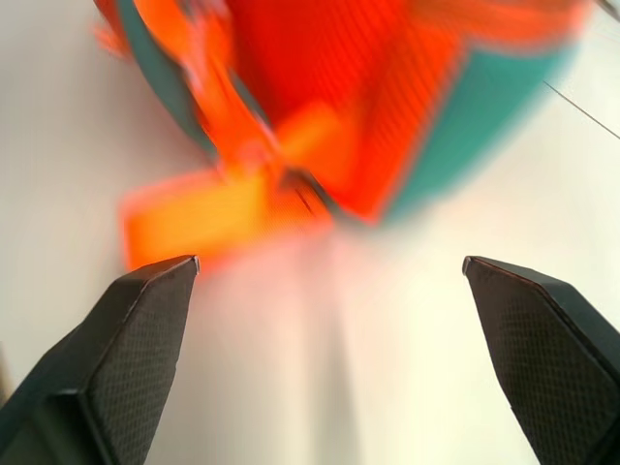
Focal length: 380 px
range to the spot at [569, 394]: 6.2 centimetres
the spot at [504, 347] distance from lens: 8.3 centimetres
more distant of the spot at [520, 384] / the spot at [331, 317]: The spot at [331, 317]
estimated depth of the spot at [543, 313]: 6.9 centimetres
